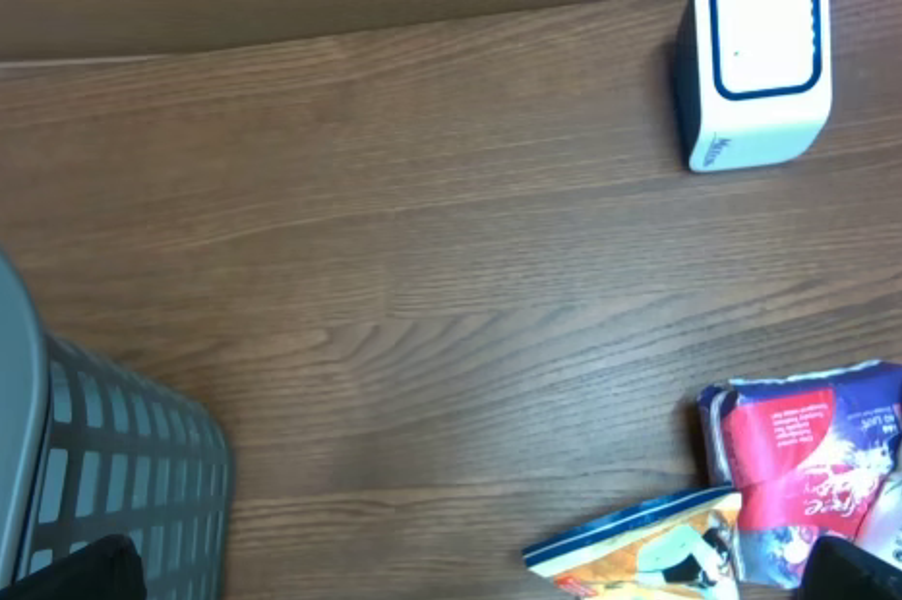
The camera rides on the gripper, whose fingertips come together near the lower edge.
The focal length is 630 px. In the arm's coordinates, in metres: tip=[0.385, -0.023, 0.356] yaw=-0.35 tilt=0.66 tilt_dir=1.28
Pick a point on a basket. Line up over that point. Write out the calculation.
Basket: pixel (20, 451)
Going straight down, the gripper lands at: (480, 501)
Gap right in the picture ≈ -0.143 m
Gap up in the picture ≈ 0.020 m
Picture right, in the arm's axes = (cos(yaw), sin(yaw)) = (cos(-0.35), sin(-0.35)) = (0.939, -0.343)
Picture up, in the arm's axes = (-sin(yaw), cos(yaw)) = (0.343, 0.939)
Move = gap right × picture right + gap up × picture up = -0.143 × (0.939, -0.343) + 0.020 × (0.343, 0.939) = (-0.127, 0.068) m
Goal = tip + move = (0.385, -0.023) + (-0.127, 0.068) = (0.258, 0.045) m
Length of the move = √((-0.127)² + 0.068²) = 0.144 m
Already lined up (within 0.02 m)? 0.144 ≥ 0.02, so no
